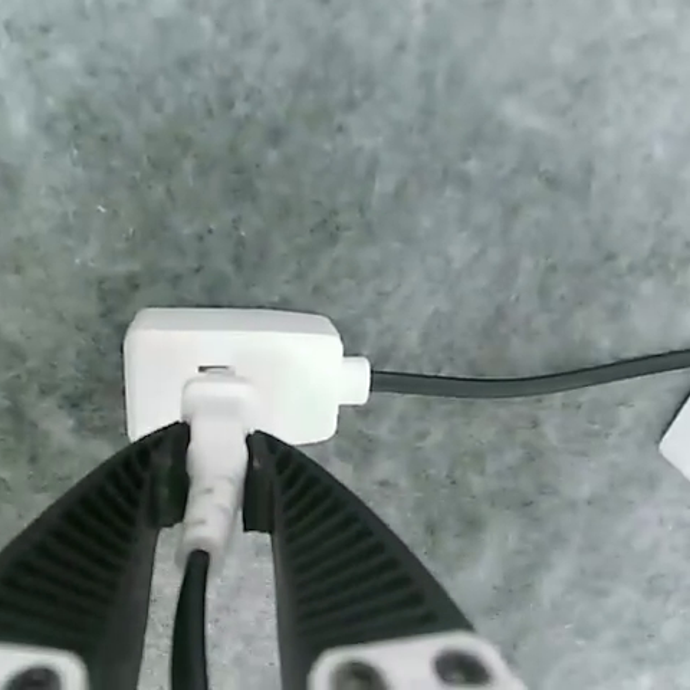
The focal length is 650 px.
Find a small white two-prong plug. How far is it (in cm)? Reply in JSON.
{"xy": [216, 431], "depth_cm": 13.0}
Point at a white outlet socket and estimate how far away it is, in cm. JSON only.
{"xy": [235, 377], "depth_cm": 14.0}
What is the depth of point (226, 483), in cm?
12.1
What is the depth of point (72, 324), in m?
0.160
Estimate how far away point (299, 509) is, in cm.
10.9
